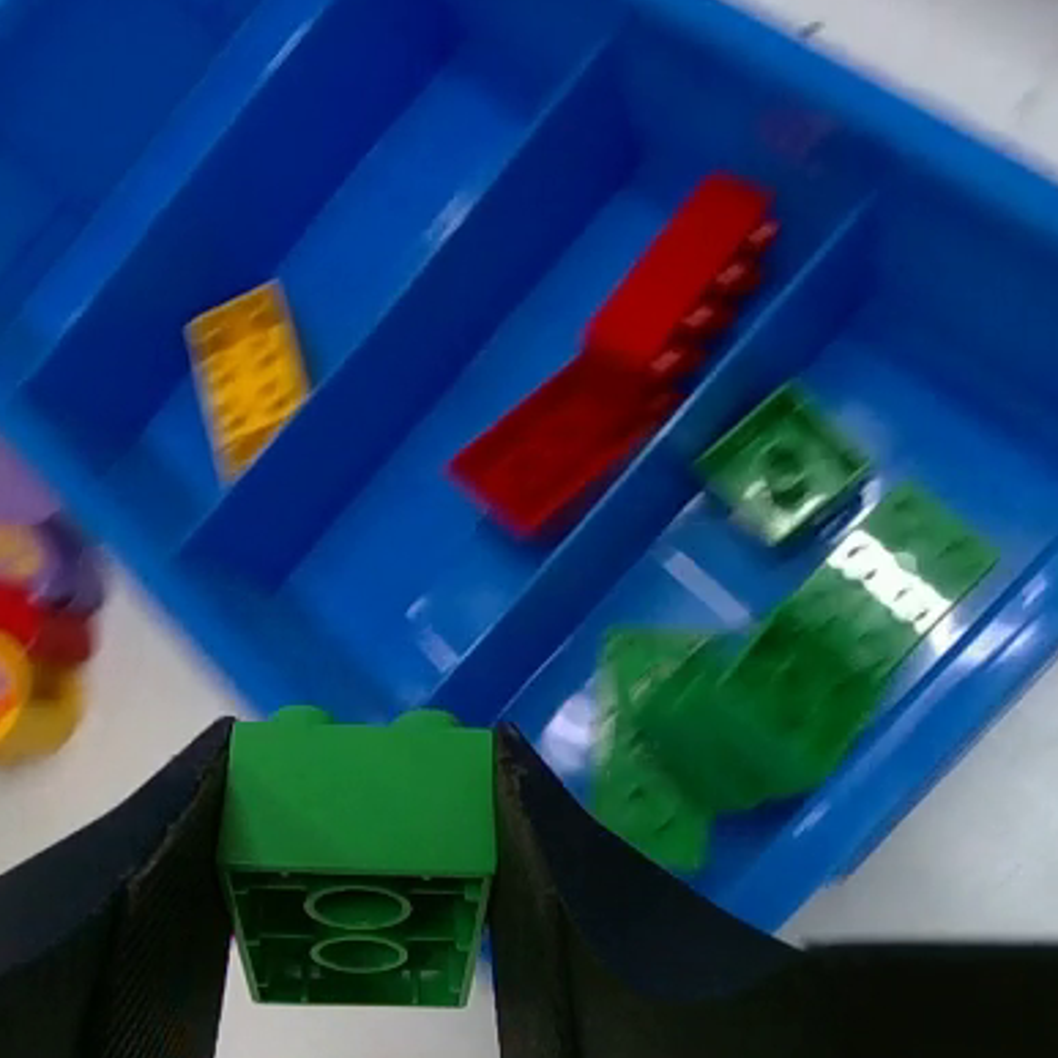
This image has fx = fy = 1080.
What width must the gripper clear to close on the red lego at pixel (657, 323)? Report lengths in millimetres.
28 millimetres
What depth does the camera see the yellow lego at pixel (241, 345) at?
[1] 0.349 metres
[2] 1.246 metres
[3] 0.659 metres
[1]
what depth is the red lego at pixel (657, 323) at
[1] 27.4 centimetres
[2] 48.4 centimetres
[1]
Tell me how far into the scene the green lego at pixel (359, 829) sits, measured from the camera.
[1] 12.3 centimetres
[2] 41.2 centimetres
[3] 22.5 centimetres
[1]
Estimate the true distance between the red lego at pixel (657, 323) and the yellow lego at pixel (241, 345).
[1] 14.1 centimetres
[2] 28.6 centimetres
[1]
